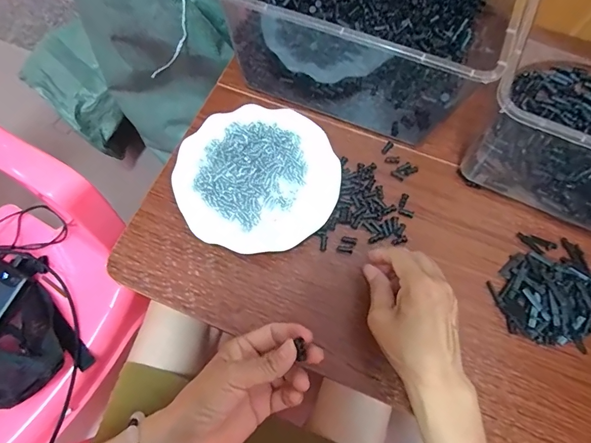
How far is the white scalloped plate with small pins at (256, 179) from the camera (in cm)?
44.9
